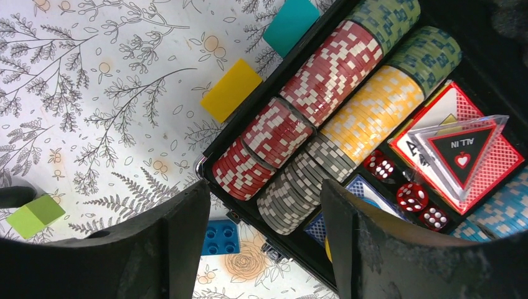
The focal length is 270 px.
Q: Figure out whether the green brick at (x=33, y=217) lies left or right of the hand.
A: Left.
Q: Is the gripper going to be short of the green brick at (x=33, y=217) even after moving 40 millimeters in the direction it points? (Y/N)
A: N.
